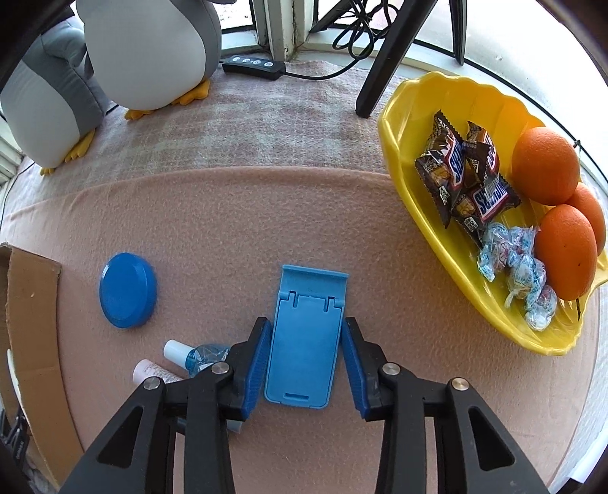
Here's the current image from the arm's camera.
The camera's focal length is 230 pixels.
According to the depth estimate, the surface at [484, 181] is 10 cm from the camera.
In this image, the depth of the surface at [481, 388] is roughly 11 cm.
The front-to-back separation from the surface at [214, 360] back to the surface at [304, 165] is 4 cm.
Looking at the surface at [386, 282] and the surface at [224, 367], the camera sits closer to the surface at [224, 367].
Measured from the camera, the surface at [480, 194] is 12 cm away.
